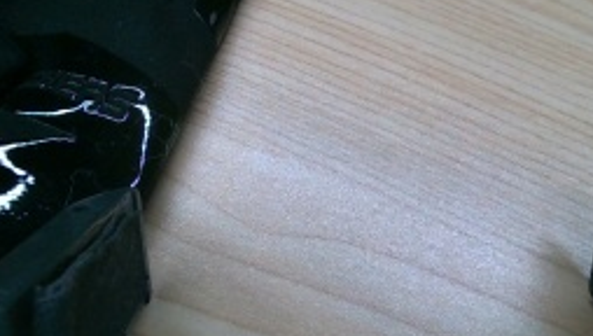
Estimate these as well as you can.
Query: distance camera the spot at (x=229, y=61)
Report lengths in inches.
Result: 5.0in or so.
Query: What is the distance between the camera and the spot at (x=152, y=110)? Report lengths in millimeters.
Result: That's 110mm.
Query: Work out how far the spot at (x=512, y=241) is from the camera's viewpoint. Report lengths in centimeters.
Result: 10.2cm from the camera.
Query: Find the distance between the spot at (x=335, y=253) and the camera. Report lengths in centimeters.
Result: Its depth is about 10.3cm.
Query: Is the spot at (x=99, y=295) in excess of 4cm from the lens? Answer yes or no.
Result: Yes
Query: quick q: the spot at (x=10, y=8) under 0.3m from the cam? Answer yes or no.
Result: Yes
